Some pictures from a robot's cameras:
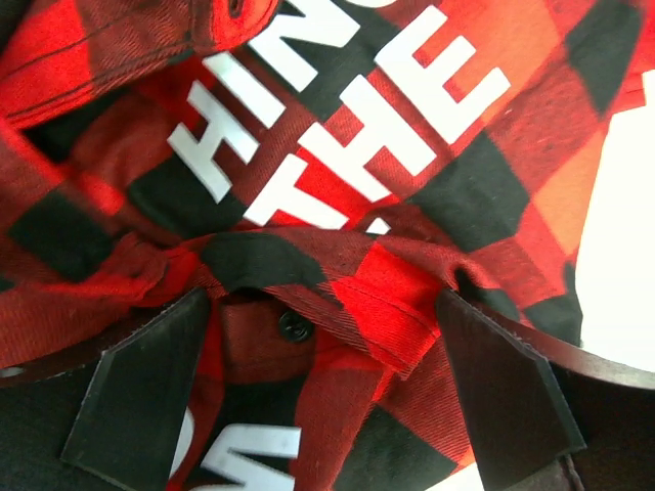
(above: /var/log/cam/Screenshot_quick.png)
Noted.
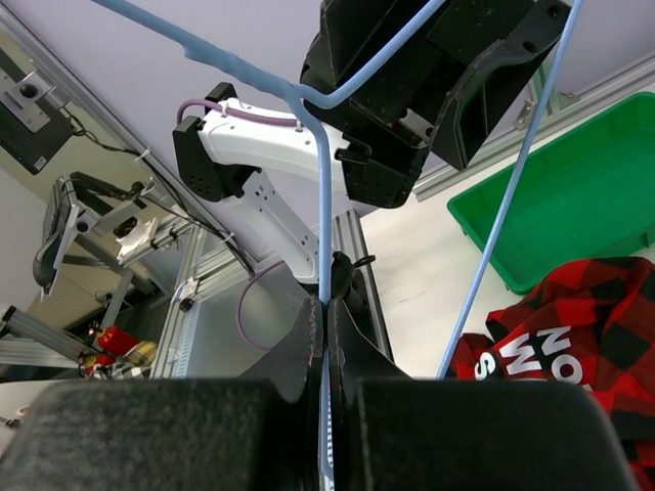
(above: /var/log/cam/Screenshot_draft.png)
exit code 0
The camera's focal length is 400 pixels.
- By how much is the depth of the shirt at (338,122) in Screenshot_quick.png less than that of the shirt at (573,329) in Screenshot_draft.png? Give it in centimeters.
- 31.4 cm
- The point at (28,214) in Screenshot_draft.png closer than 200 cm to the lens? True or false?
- false
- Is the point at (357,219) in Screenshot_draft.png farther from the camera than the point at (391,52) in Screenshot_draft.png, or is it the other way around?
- the point at (357,219) in Screenshot_draft.png
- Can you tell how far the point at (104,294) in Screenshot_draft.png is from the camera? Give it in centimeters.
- 326.3 cm
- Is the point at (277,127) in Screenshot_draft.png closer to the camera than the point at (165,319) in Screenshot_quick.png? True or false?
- false
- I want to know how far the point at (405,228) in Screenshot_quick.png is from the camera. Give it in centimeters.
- 14.8 cm
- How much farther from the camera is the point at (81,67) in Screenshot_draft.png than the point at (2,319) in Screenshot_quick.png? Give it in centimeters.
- 62.1 cm
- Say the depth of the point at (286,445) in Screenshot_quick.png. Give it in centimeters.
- 13.4 cm
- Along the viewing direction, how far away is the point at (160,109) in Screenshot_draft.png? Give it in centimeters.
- 77.0 cm
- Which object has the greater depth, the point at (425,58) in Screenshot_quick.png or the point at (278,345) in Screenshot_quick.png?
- the point at (278,345) in Screenshot_quick.png
